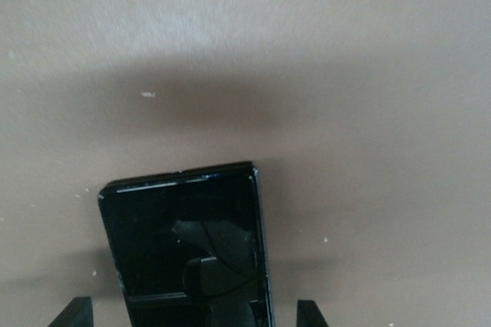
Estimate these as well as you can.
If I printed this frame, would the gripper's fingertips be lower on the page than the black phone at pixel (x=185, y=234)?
yes

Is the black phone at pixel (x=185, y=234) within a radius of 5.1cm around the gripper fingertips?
yes

